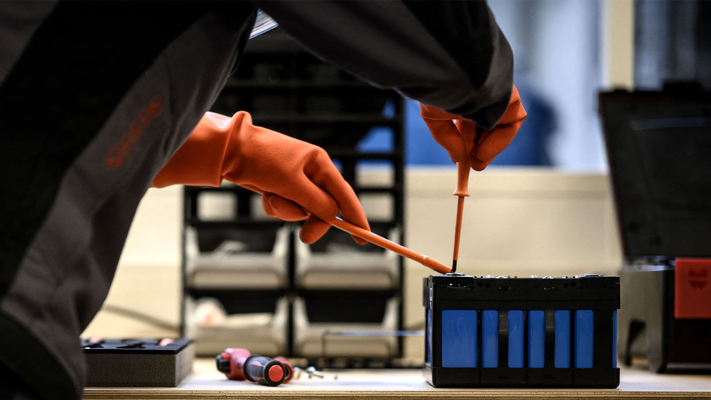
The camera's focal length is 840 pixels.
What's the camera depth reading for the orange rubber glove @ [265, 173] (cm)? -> 83.9
